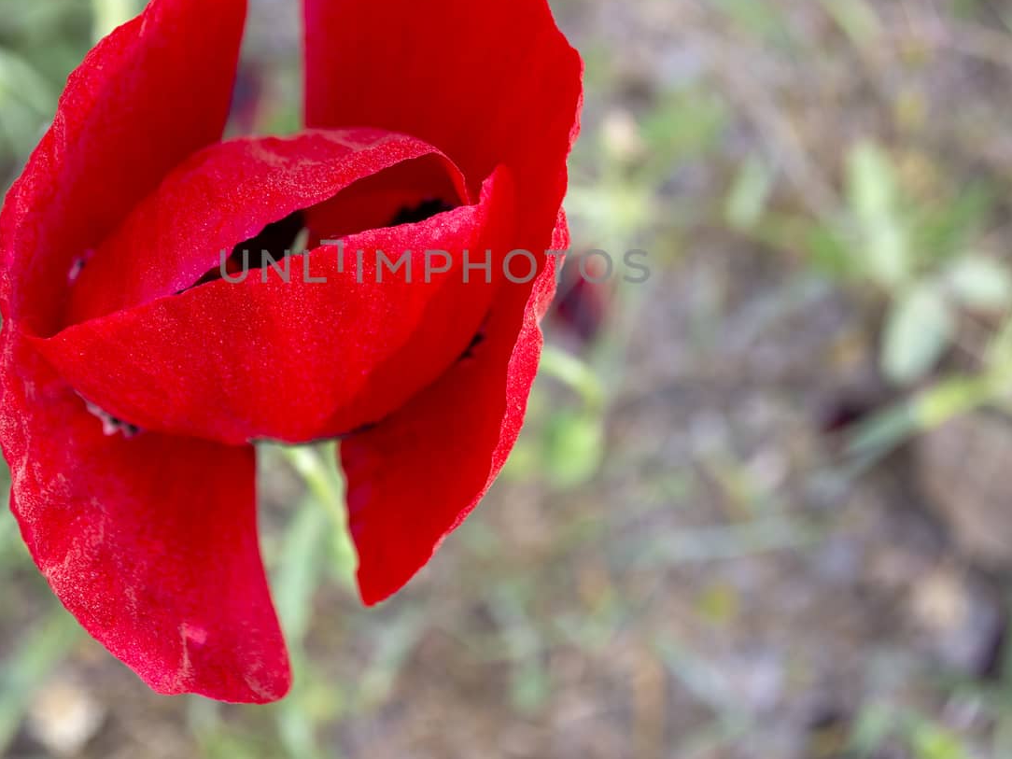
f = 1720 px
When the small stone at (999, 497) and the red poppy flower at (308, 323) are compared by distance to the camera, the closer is the red poppy flower.
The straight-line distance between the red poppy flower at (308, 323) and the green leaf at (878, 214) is 0.144 m.
